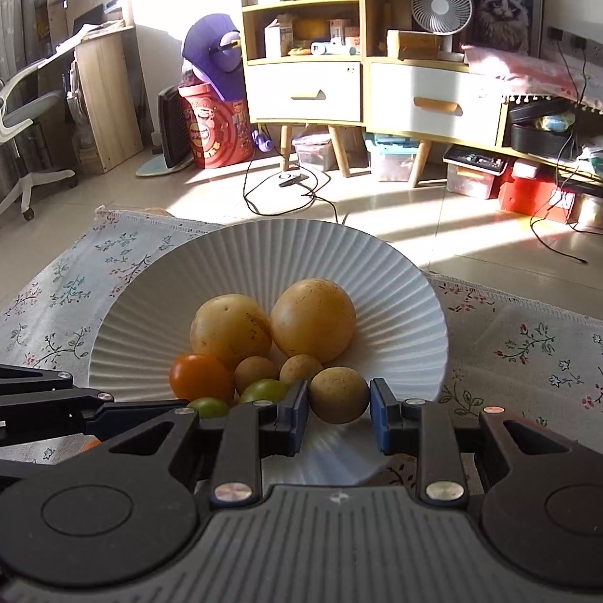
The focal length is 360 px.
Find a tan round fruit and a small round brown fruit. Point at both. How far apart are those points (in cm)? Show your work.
Tan round fruit: pixel (313, 316), depth ~ 19.2 cm
Small round brown fruit: pixel (299, 367), depth ~ 17.9 cm
Gap in the image plane ~ 2.6 cm
Depth gap = 19.2 - 17.9 = 1.3 cm
Straight-line distance = sqrt(gap in the image plane**2 + depth gap**2) = sqrt(2.6**2 + 1.3**2) = 2.9 cm
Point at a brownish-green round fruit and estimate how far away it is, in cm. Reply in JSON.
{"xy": [273, 390], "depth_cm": 16.2}
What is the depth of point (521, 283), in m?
0.75
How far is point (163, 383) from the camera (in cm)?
19.0
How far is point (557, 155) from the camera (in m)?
0.78
